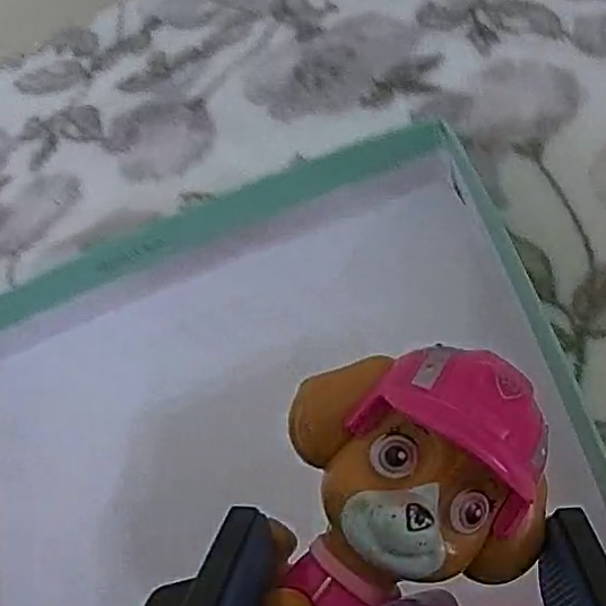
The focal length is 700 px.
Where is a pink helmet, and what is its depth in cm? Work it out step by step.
Location: (470, 399)
Endpoints: (389, 369), (541, 476)
Span in pixels = sqrt((541 - 389)**2 + (476 - 369)**2) = 186 px
Real span ~ 2.9 cm
Distance from the camera = focal length * real span / span in pixels = 700 * 2.9 / 186 = 10.9 cm
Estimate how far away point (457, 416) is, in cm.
10.2
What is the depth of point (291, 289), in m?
0.226
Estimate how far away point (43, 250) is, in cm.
26.3
